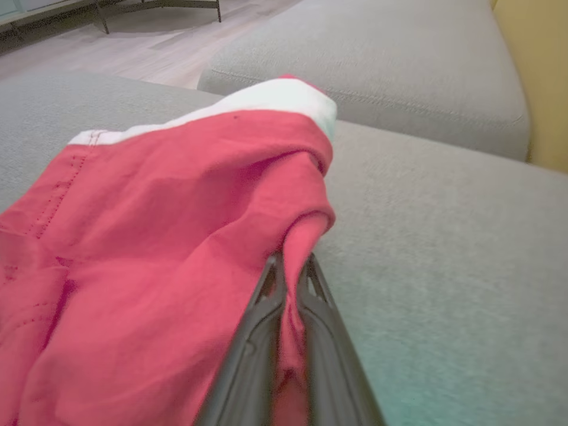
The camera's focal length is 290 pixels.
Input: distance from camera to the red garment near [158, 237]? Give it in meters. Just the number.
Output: 0.125
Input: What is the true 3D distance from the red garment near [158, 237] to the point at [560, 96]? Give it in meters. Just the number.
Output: 0.553
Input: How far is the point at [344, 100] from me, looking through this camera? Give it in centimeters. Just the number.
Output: 44.8
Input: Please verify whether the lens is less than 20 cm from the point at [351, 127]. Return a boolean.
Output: false
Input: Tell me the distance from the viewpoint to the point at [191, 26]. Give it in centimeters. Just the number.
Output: 196.1
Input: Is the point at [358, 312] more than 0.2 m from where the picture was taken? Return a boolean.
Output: false
